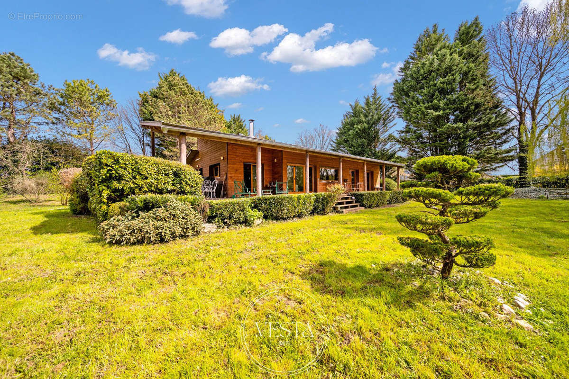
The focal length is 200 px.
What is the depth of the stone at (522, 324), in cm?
221.3
